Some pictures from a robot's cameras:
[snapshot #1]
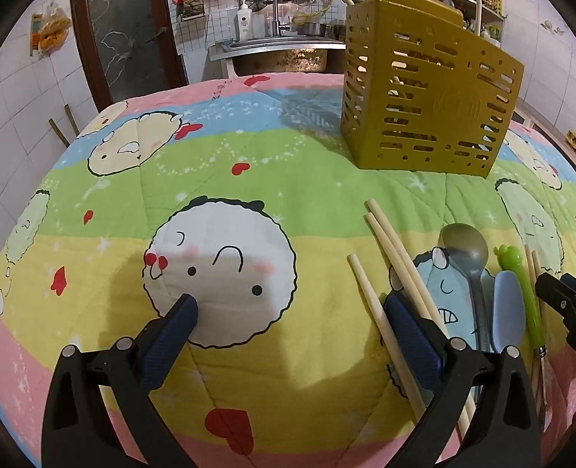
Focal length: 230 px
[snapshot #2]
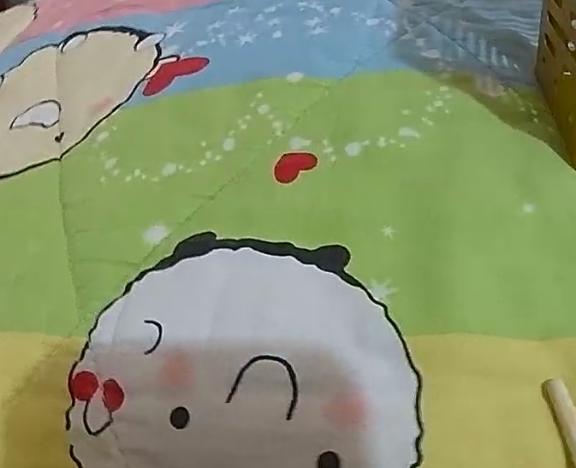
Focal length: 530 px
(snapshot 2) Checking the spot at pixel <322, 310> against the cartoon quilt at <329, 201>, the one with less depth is the spot at pixel <322, 310>.
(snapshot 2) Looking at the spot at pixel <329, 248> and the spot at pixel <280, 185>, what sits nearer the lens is the spot at pixel <329, 248>.
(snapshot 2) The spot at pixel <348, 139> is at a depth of 17.8 centimeters.
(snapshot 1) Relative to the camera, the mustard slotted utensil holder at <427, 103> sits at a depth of 12.1 centimeters.
